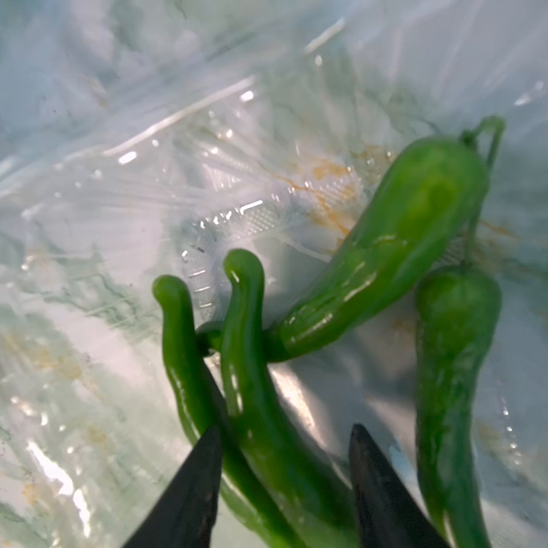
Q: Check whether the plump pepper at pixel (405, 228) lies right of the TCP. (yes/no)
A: Yes.
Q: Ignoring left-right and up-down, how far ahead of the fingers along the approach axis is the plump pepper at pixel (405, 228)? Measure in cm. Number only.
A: 0.7
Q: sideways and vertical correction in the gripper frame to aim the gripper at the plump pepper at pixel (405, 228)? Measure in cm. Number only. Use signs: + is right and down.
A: (3.0, -6.3)
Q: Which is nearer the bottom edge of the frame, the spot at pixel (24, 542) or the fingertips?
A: The spot at pixel (24, 542).
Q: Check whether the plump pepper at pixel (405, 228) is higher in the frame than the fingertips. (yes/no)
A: Yes.
